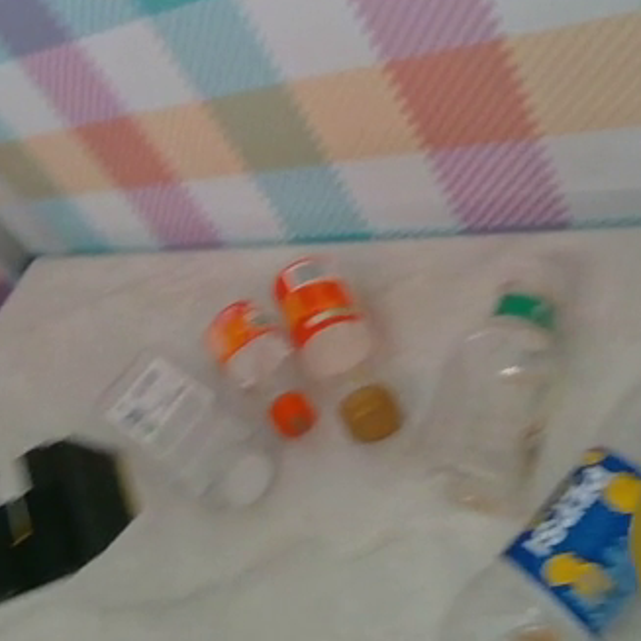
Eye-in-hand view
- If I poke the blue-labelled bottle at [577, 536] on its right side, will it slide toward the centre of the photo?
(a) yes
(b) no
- (a)
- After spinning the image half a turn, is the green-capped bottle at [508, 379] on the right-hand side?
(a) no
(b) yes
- (a)
